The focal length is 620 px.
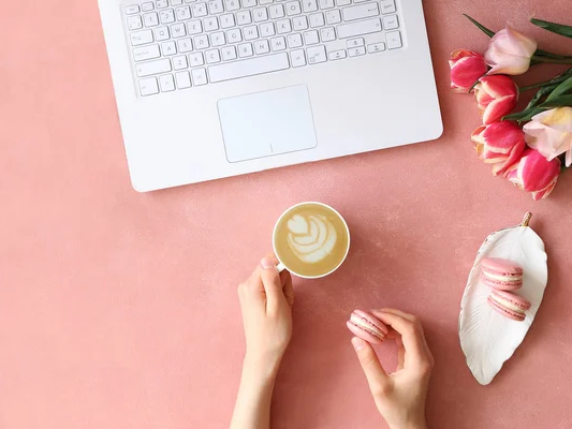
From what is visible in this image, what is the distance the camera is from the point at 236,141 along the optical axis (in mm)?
911

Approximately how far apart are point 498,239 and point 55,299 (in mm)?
681

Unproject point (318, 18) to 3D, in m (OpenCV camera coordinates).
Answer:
(0.05, -0.28, 0.90)

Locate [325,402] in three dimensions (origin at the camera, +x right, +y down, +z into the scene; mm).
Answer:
(61, 290, 961)

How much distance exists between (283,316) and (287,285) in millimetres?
48

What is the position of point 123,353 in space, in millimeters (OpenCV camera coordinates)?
(-251, 215, 959)

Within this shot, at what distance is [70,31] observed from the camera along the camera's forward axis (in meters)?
0.93

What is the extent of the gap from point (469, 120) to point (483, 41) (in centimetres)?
12

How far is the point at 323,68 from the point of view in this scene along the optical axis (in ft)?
2.95

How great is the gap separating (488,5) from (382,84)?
204 millimetres

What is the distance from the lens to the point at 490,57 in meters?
0.85

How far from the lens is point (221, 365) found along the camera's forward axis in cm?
97

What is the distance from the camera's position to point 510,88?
2.80 ft

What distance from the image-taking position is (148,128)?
0.91 metres

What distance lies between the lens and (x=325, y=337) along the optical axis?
3.15 ft

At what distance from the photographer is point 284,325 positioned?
0.93m

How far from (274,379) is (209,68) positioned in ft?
1.55

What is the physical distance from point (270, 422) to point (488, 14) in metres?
0.70
